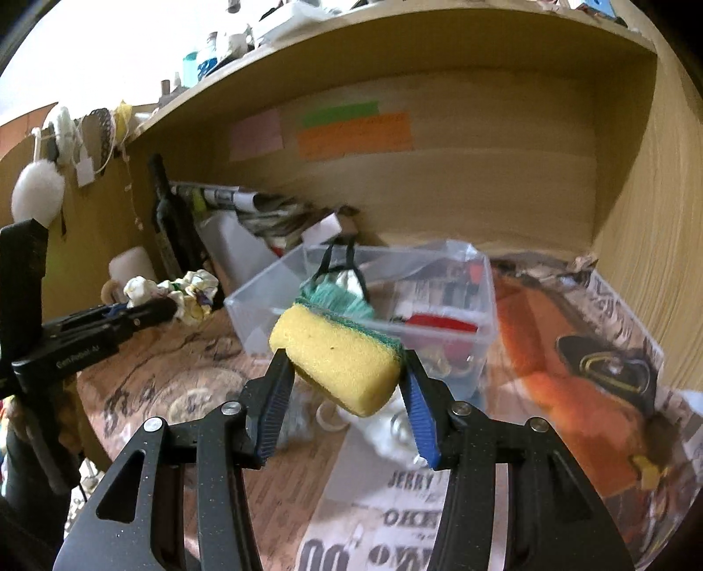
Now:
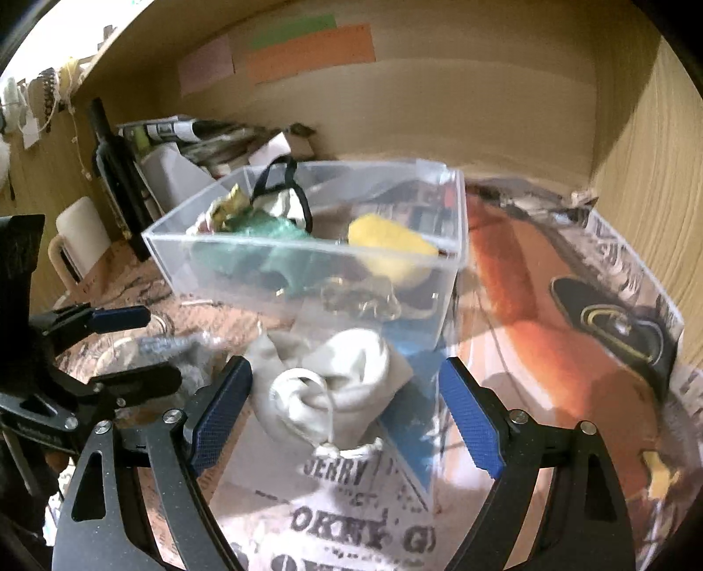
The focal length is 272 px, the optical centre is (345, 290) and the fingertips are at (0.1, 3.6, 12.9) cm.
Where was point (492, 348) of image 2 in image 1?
[512, 395]
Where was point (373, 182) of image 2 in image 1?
[411, 261]
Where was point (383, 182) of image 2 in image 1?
[419, 260]
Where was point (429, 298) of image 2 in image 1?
[465, 360]
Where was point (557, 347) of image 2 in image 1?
[561, 390]
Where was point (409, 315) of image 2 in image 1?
[454, 374]
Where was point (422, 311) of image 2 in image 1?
[462, 370]
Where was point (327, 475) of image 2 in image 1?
[405, 486]
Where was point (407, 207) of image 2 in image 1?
[440, 284]
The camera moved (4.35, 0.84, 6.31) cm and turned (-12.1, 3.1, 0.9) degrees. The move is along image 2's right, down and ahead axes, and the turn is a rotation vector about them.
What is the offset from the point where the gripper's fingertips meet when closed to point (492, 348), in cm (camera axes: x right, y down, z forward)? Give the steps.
Same point in image 1: (512, 395)
Lens distortion: too large to triangulate
Estimated depth ~ 15.5 cm
Right of the camera ~ 9.6 cm
Down from the camera ~ 3.8 cm
Offset = (right, down, depth) - fingertips = (9.6, 3.8, 15.5) - (0.1, 3.6, 12.9) = (9.5, 0.2, 2.6) cm
Between the fingers? no
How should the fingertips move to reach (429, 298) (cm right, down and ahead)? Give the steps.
Same point in image 1: (465, 360)
Lens distortion: too large to triangulate
Estimated depth ~ 13.8 cm
Right of the camera = (x - centre x) * depth / focal length = (429 - 345) * 13.8 / 272 = 4.3 cm
Down from the camera = (y - centre y) * depth / focal length = (298 - 290) * 13.8 / 272 = 0.4 cm
Offset = (right, down, depth) - fingertips = (4.3, 0.4, 13.8) - (0.1, 3.6, 12.9) = (4.2, -3.2, 0.9) cm
Between the fingers? no
